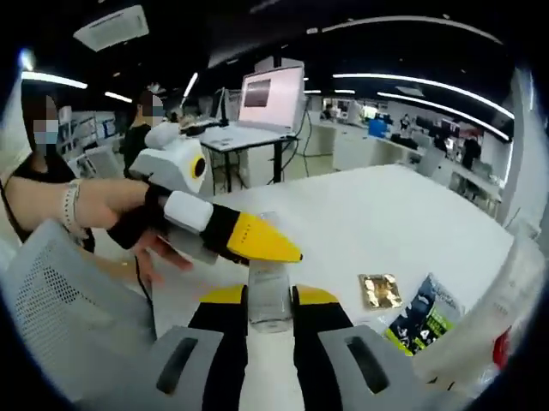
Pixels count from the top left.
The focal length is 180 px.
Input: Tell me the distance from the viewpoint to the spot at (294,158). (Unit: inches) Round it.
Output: Roughly 134 in from the viewpoint.
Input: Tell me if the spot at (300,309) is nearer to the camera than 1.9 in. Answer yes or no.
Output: no
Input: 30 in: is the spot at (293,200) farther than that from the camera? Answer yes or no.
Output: no
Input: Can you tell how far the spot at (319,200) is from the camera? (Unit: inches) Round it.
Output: Roughly 18 in from the viewpoint.
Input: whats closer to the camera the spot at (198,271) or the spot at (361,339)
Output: Pretty sure it's the spot at (361,339).
